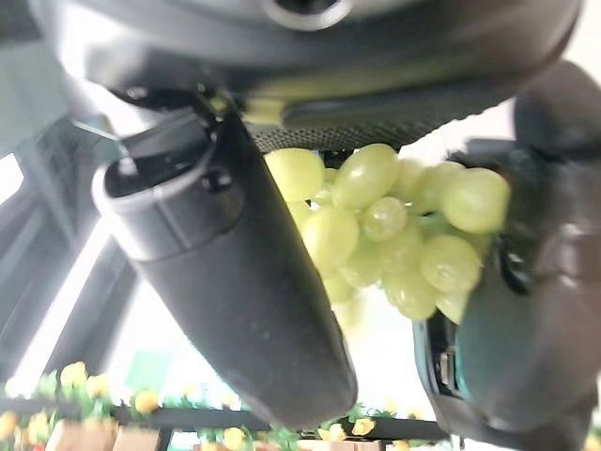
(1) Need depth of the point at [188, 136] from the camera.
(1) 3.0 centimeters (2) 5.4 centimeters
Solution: 2
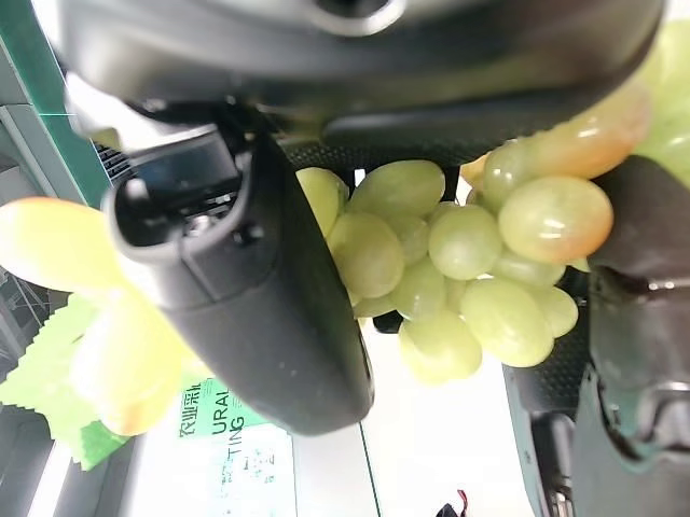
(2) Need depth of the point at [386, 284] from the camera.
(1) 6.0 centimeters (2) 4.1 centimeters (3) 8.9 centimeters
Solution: 3
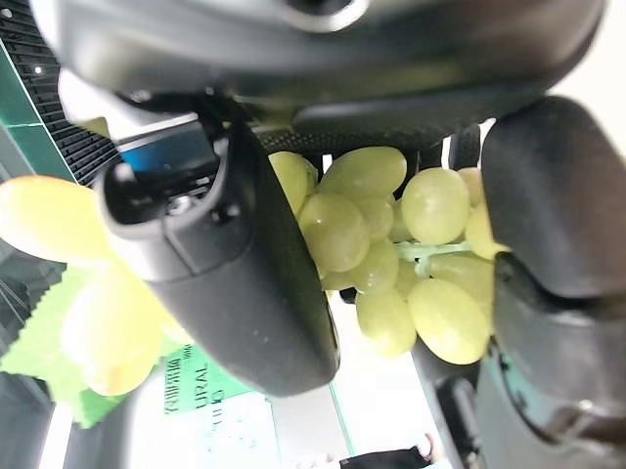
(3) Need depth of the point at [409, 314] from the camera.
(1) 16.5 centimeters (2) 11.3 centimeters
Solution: 2
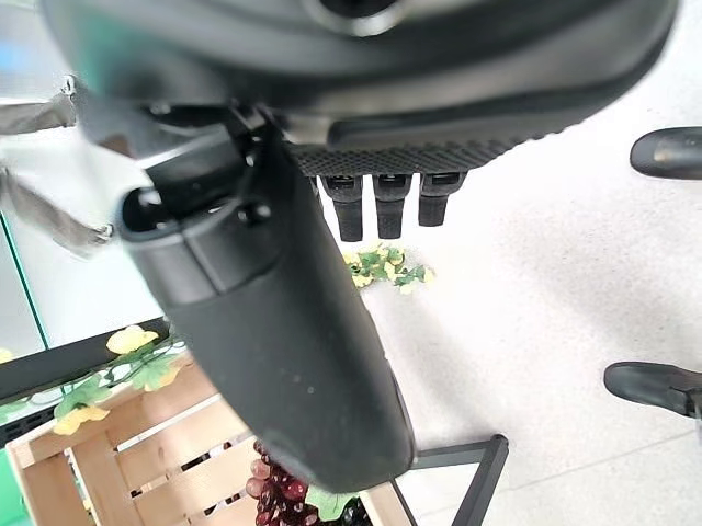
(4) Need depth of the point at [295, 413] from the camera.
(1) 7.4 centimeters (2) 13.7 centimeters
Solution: 1
